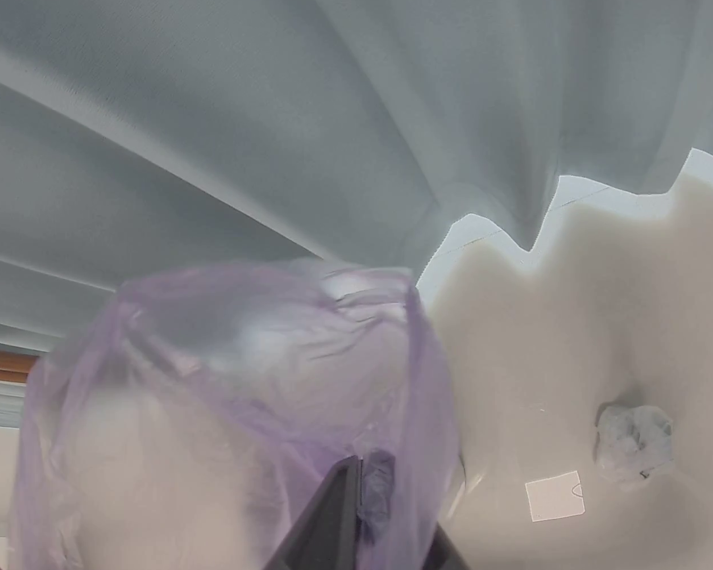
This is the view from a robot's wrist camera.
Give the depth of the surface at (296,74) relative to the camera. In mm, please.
about 196 mm
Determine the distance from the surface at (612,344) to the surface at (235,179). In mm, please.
about 471 mm
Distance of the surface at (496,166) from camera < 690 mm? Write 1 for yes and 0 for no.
1
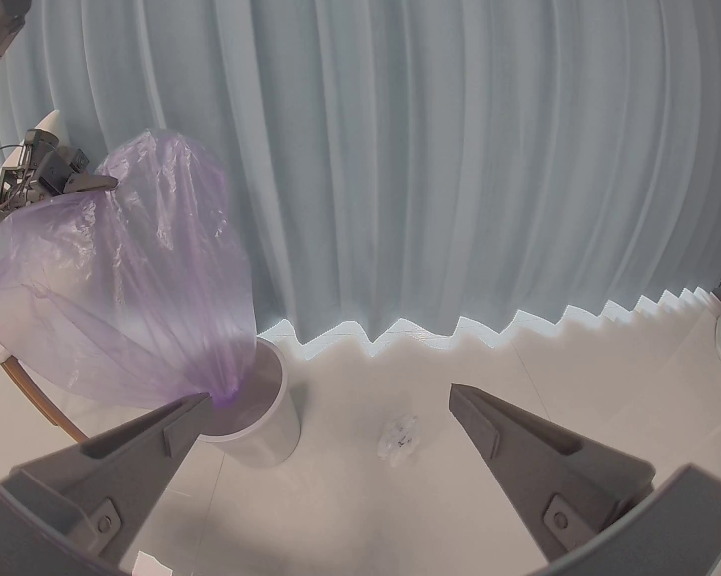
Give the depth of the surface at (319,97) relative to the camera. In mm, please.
about 441 mm
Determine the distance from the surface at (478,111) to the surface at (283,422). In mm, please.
about 697 mm
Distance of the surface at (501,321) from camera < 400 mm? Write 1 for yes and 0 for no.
0
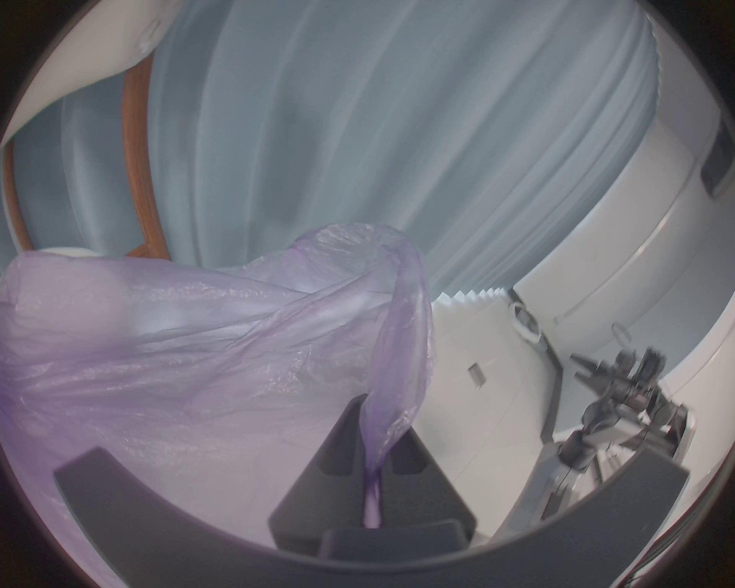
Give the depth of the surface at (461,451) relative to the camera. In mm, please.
about 623 mm
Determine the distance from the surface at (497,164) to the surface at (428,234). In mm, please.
about 301 mm
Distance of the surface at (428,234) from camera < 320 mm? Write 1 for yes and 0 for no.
0
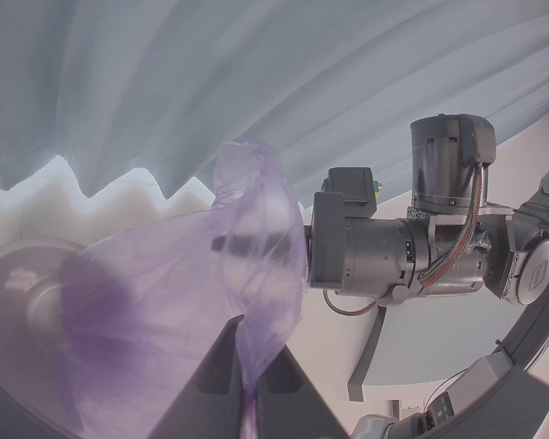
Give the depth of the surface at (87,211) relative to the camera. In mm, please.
about 353 mm
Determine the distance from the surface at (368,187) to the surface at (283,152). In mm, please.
about 390 mm
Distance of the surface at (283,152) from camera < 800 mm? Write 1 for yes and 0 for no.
1
